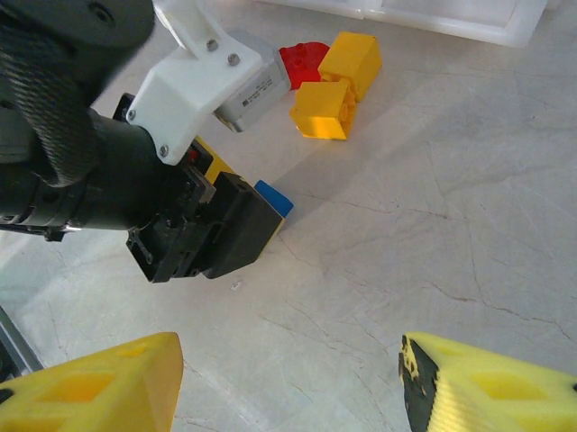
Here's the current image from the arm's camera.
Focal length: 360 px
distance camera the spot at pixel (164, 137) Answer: 16.6 cm
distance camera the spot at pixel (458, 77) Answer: 26.3 cm
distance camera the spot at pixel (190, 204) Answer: 16.9 cm
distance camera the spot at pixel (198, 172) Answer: 17.4 cm
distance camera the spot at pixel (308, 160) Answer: 29.0 cm
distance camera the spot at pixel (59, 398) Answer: 6.7 cm
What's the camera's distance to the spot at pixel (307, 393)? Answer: 23.1 cm
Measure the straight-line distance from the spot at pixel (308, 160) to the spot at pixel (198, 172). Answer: 13.4 cm
